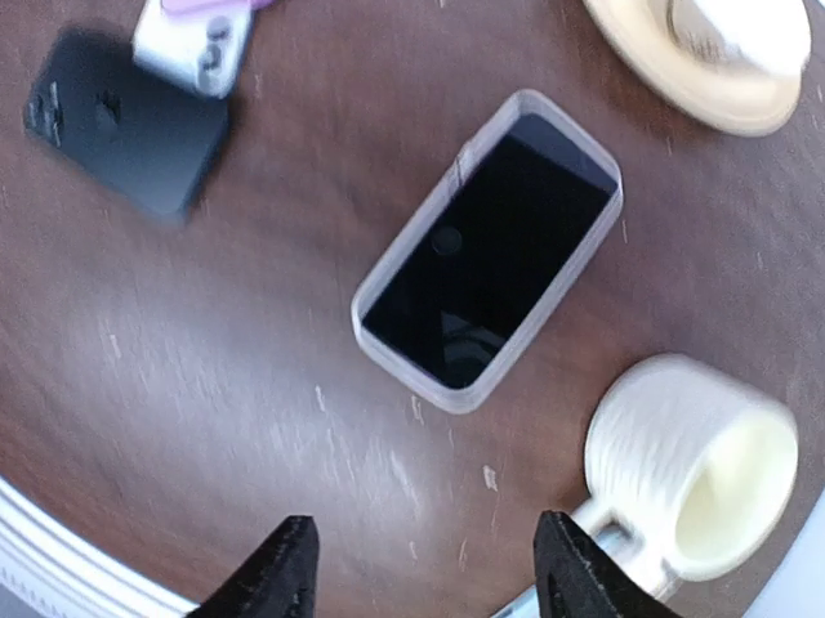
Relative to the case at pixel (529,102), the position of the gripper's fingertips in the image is lower.
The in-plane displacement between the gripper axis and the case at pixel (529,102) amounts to 57mm right and 102mm up.
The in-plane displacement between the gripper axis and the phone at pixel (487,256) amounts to 31mm right and 25mm up.
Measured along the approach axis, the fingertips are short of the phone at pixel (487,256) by 139mm.
